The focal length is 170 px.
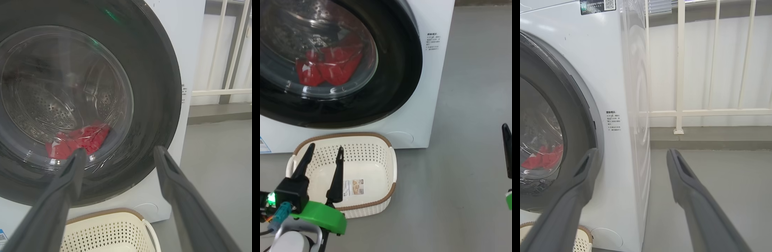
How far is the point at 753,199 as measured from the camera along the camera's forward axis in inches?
31.82

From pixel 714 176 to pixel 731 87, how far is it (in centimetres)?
75.2

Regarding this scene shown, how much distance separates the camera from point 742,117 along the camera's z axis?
147.4 cm

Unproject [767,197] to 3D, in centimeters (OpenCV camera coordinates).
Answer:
(55.8, 33.1, 81.6)

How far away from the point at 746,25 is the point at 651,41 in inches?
25.06

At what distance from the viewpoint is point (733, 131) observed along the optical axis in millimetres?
1389

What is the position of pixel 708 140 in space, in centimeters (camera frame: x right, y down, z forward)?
(43.1, 10.6, 125.6)

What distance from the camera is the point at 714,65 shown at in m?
1.33

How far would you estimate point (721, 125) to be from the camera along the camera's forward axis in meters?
1.51

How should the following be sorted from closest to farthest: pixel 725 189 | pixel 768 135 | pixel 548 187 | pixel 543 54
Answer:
1. pixel 543 54
2. pixel 548 187
3. pixel 725 189
4. pixel 768 135

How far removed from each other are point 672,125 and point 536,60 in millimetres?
1290

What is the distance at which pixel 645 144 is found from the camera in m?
0.67

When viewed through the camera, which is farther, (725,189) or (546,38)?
(725,189)

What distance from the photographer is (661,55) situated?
1375 millimetres

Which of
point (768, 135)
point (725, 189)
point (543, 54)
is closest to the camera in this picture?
point (543, 54)

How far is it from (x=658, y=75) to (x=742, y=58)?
0.60 metres

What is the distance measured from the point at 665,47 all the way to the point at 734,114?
2.372 feet

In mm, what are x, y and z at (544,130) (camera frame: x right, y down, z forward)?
(-313, 11, 496)

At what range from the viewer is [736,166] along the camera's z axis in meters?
1.07

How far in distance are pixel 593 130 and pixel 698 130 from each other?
1.20 metres

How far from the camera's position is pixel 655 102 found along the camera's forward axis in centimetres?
148.3

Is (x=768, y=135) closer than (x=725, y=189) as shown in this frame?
No

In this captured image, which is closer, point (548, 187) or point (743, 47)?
point (548, 187)
